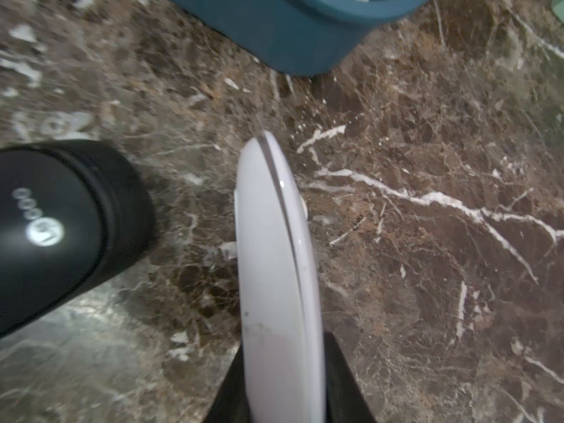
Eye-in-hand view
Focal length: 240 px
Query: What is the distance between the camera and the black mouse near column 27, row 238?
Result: 8.3 cm
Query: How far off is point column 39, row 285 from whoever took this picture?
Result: 8.6 cm
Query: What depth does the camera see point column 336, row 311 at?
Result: 15.2 cm
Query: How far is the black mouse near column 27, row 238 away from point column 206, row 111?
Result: 9.0 cm
